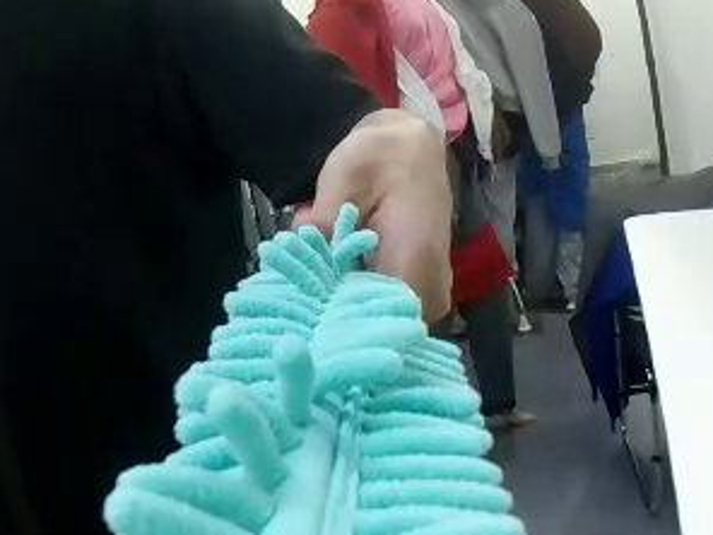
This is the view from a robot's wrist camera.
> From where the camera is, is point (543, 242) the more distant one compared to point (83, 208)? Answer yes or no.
yes
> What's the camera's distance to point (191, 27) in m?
approximately 0.56 metres
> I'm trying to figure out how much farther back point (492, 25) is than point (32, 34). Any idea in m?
approximately 2.43 metres
